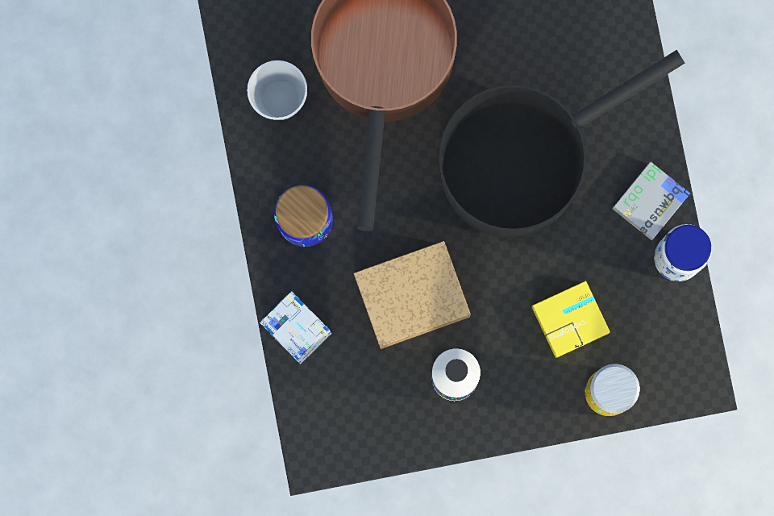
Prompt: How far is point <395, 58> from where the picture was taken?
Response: 339 centimeters.

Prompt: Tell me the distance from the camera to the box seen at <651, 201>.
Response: 334 centimeters.

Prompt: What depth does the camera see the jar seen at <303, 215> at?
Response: 327 centimeters.

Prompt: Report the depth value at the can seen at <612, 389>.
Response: 322 centimeters.

